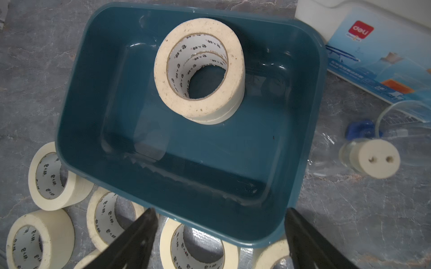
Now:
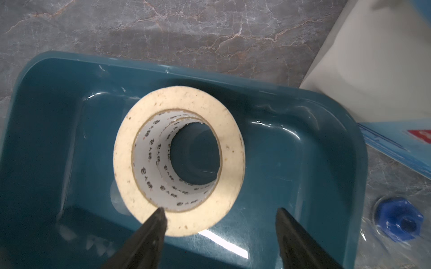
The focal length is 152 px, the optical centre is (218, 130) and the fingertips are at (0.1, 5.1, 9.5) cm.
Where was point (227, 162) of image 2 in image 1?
[231, 66]
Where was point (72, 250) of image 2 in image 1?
[111, 157]
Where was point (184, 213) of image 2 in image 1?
[200, 100]
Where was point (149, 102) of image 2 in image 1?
[181, 29]
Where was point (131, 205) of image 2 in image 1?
[164, 97]
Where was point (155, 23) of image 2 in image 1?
out of view
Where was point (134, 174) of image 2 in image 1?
[167, 77]
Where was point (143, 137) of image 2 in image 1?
[174, 56]
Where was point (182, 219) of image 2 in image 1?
[198, 104]
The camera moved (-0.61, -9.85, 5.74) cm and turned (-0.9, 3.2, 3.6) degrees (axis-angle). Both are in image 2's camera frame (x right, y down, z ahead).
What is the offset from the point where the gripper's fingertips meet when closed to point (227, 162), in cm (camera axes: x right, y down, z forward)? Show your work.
Same point in image 1: (231, 66)
Lens distortion: small
Corrected for the turn = (231, 66) rotated by (0.9, -3.2, -3.6) degrees = (218, 63)
Parallax in y = 63 - 162 = -99 px
Pixels from centre = 63 - 130 = -67 px
Depth = (focal length * move down - pixels from centre * move ahead) / parallax = (152 * (-9.85) - (-67) * 5.74) / (-99) = (-1497.2 - (-384.58)) / (-99) = -1112.62 / (-99) = 11.2 cm
Right of the camera: about 0.7 cm
Down from the camera: about 2.2 cm
Offset = (right, down, depth) - fingertips = (0.7, 2.2, 11.2) - (0.1, 5.1, 9.5) = (0.6, -2.9, 1.7) cm
Between the fingers? no
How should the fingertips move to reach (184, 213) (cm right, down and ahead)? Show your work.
Same point in image 1: (200, 100)
Lens distortion: small
Corrected for the turn = (200, 100) rotated by (0.9, -3.2, -3.6) degrees = (189, 99)
Parallax in y = 99 - 213 = -114 px
Pixels from centre = 99 - 130 = -31 px
Depth = (focal length * move down - pixels from centre * move ahead) / parallax = (152 * (-9.85) - (-31) * 5.74) / (-114) = (-1497.2 - (-177.94)) / (-114) = -1319.26 / (-114) = 11.6 cm
Right of the camera: about -2.6 cm
Down from the camera: about 5.9 cm
Offset = (right, down, depth) - fingertips = (-2.6, 5.9, 11.6) - (0.1, 5.1, 9.5) = (-2.7, 0.8, 2.1) cm
Between the fingers? maybe
